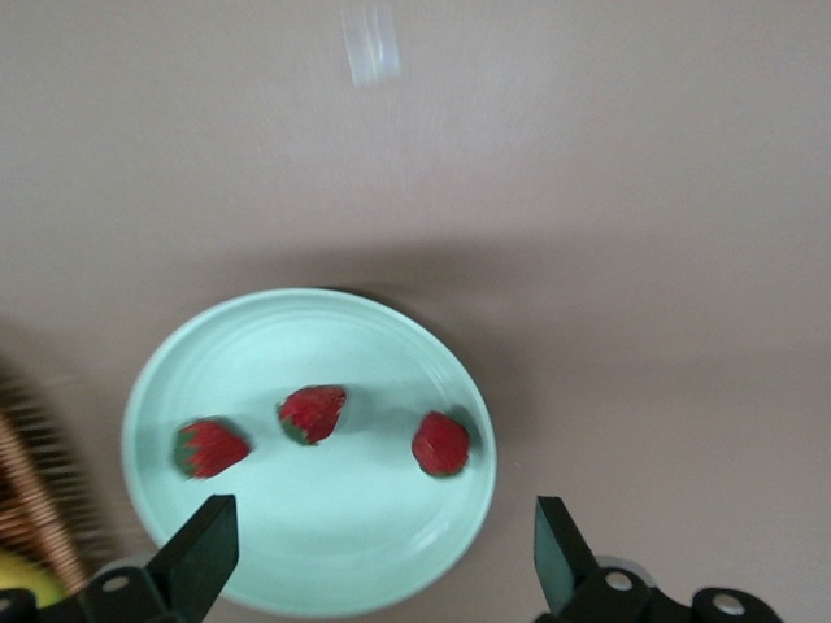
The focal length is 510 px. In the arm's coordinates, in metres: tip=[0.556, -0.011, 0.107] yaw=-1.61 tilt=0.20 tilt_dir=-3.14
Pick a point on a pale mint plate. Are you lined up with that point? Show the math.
Pale mint plate: pixel (347, 528)
Where the gripper would land: (398, 370)
Gap right in the image ~ -0.034 m
Gap up in the image ~ -0.101 m
Image right, in the arm's axes = (cos(yaw), sin(yaw)) = (cos(-1.61), sin(-1.61)) = (-0.039, -0.999)
Image up, in the arm's axes = (-sin(yaw), cos(yaw)) = (0.999, -0.039)
Move = gap right * image right + gap up * image up = -0.034 * (-0.039, -0.999) + (-0.101) * (0.999, -0.039) = (-0.100, 0.038) m
New position = tip + move = (0.556, -0.011) + (-0.100, 0.038) = (0.456, 0.027) m
Distance to move = sqrt((-0.100)**2 + 0.038**2) = 0.107 m
Lined up (within 0.02 m)? 0.107 >= 0.02, so no
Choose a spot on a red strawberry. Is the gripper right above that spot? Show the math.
Red strawberry: pixel (443, 440)
Where the gripper would land: (398, 370)
Gap right in the image ~ 0.023 m
Gap up in the image ~ -0.030 m
Image right, in the arm's axes = (cos(yaw), sin(yaw)) = (cos(-1.61), sin(-1.61)) = (-0.039, -0.999)
Image up, in the arm's axes = (-sin(yaw), cos(yaw)) = (0.999, -0.039)
Move = gap right * image right + gap up * image up = 0.023 * (-0.039, -0.999) + (-0.030) * (0.999, -0.039) = (-0.031, -0.022) m
New position = tip + move = (0.556, -0.011) + (-0.031, -0.022) = (0.525, -0.033) m
Distance to move = sqrt((-0.031)**2 + (-0.022)**2) = 0.038 m
Lined up (within 0.02 m)? 0.038 >= 0.02, so no
